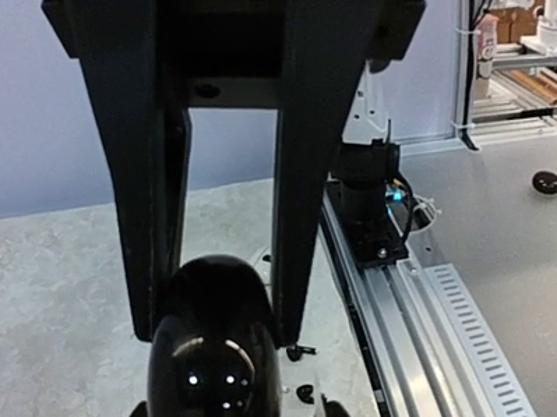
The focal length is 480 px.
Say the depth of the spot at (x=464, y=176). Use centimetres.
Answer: 72.9
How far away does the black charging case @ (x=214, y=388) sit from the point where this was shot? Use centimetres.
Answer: 6.9
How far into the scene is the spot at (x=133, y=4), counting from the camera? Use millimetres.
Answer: 85
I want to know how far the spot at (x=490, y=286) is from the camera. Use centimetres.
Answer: 52.5
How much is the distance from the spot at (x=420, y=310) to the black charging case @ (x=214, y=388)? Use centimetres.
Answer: 48.0
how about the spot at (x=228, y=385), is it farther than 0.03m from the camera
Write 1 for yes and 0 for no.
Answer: 1
